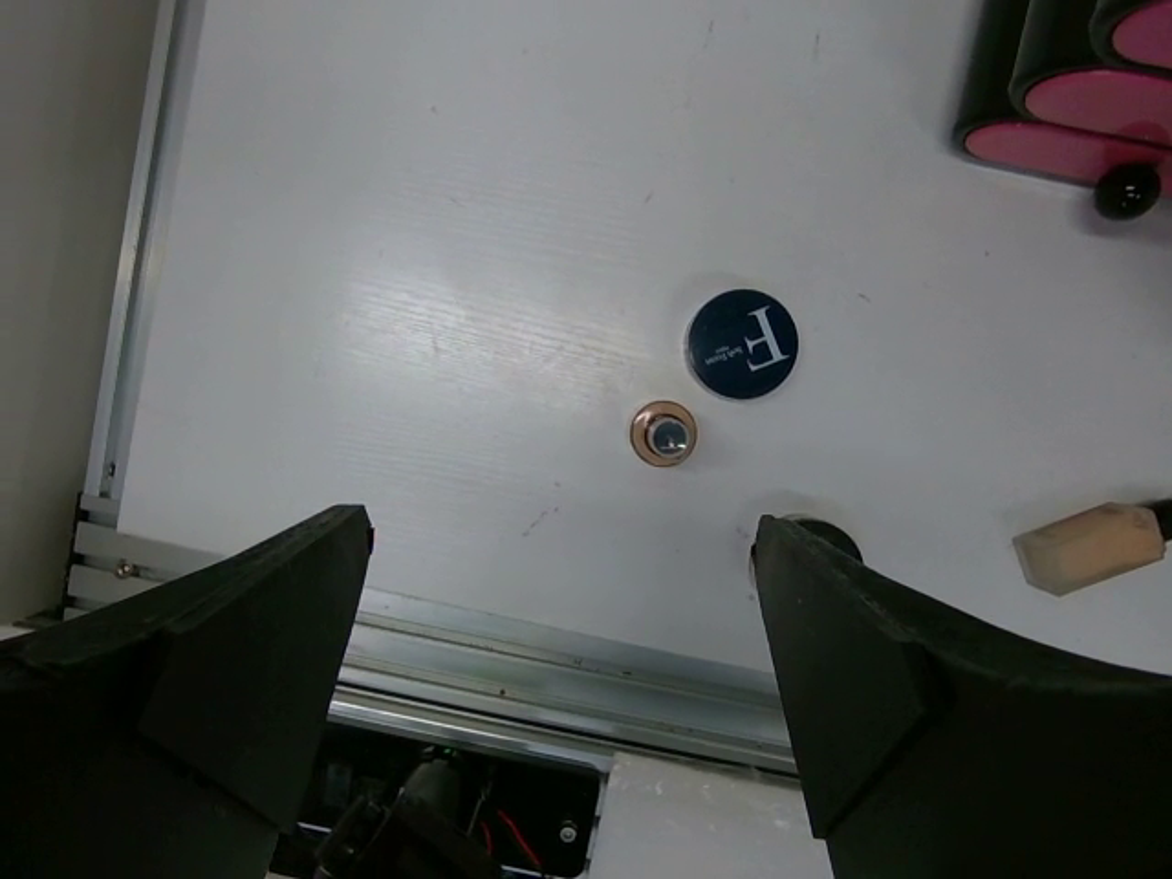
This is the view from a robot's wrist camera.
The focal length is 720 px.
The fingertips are twenty-nine centimetres off the tabletop.
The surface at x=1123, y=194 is four centimetres above the tabletop.
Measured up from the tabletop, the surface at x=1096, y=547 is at three centimetres.
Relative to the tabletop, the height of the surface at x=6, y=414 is three centimetres.
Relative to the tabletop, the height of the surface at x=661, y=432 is five centimetres.
